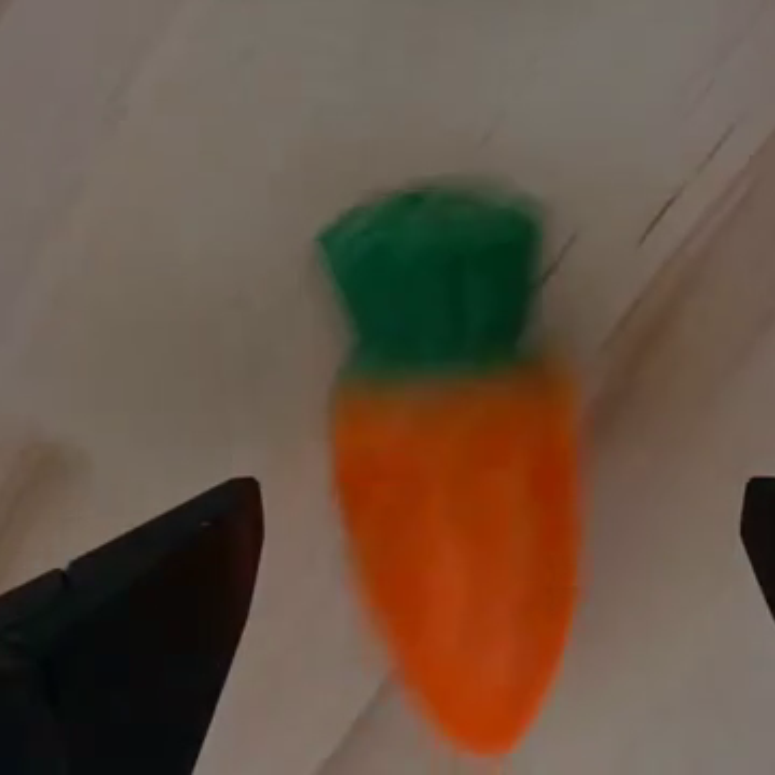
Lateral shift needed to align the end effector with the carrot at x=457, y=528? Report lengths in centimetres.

0.8cm to the left, more or less.

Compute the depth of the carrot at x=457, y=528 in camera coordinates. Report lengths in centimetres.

Maybe 10.7cm.

